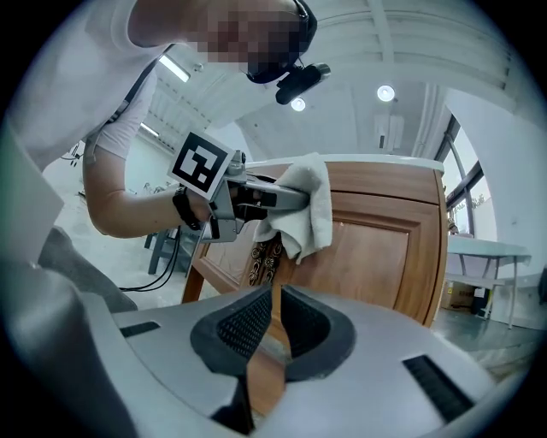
> How far back from the lens is the point at [197, 133]?
Options: 0.111 m | 0.155 m
0.111 m
> How far back from the lens is the cabinet door at [376, 249]?
Options: 0.168 m | 0.343 m
0.168 m
> How far back from the lens is the point at [169, 300]?
Options: 0.602 m | 2.744 m | 1.286 m | 5.856 m
0.602 m
